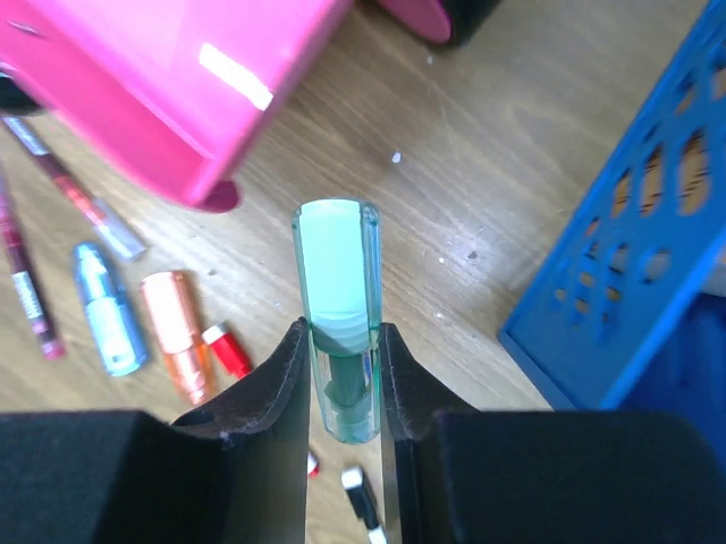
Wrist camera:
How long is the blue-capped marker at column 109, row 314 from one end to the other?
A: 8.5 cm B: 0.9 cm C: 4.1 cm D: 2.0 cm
A

